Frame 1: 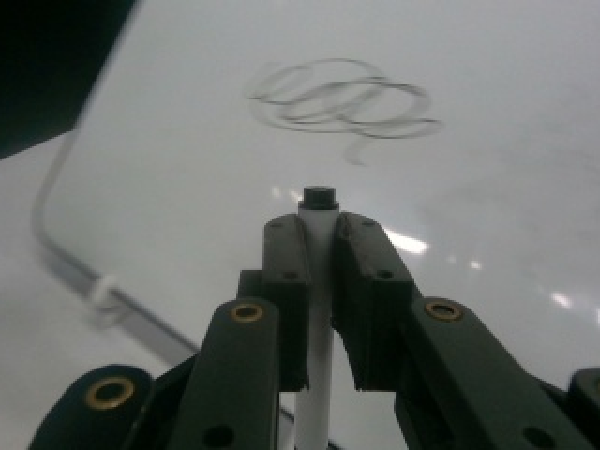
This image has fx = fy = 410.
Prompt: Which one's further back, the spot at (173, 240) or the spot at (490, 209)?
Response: The spot at (173, 240).

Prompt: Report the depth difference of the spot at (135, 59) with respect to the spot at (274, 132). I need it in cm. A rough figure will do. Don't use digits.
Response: Seven centimetres.

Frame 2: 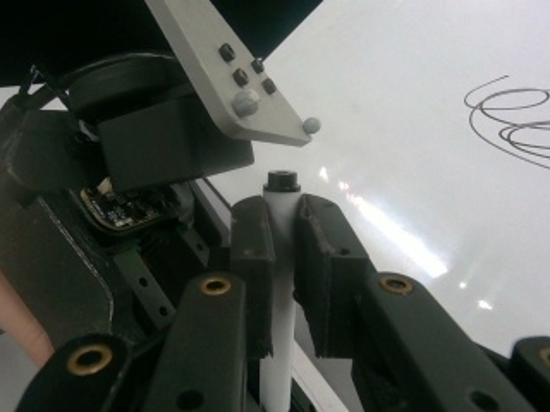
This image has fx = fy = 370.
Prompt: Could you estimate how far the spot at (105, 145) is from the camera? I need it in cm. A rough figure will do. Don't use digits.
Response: Ten centimetres.

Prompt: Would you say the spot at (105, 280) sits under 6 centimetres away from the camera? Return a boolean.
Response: False

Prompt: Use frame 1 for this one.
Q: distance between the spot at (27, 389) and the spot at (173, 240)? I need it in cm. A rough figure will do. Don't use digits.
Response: Thirteen centimetres.

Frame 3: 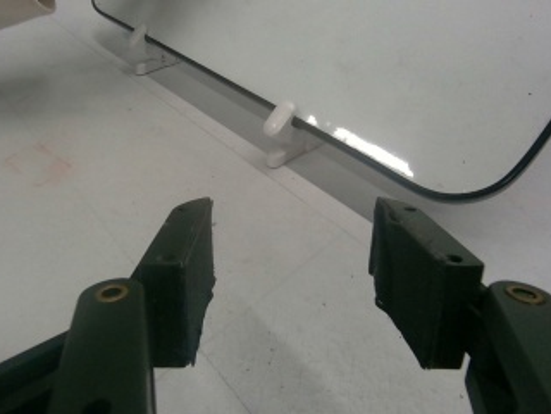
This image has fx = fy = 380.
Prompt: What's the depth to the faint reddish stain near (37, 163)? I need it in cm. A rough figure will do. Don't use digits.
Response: Twenty-four centimetres.

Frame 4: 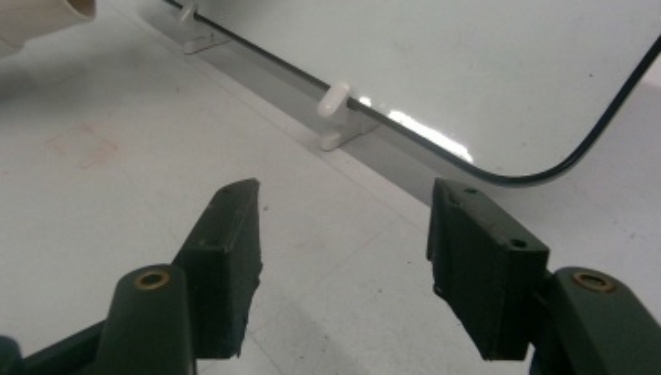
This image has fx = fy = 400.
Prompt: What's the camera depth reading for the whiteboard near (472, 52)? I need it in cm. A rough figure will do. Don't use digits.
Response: Nineteen centimetres.

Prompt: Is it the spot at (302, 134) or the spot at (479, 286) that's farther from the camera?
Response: The spot at (302, 134).

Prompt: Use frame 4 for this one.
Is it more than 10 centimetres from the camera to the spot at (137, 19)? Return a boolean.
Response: True

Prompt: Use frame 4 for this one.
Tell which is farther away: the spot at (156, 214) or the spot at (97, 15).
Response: The spot at (97, 15).

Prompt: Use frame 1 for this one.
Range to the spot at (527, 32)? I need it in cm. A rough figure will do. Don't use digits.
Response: Twenty-one centimetres.

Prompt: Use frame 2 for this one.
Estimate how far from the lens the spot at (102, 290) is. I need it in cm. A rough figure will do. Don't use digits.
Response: Nine centimetres.

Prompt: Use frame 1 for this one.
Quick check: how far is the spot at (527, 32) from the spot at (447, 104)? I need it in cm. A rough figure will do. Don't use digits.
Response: Five centimetres.

